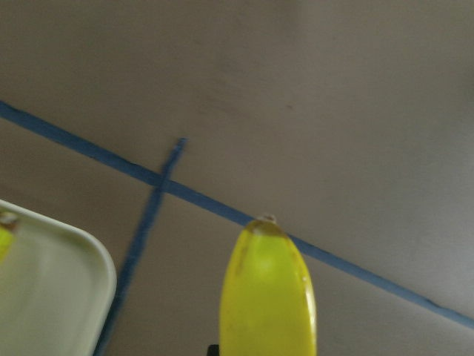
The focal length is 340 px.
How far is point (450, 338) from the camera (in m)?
0.357
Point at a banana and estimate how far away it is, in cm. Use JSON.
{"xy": [267, 313], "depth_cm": 13.7}
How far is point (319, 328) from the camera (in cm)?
29.5
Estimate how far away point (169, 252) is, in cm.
25.2
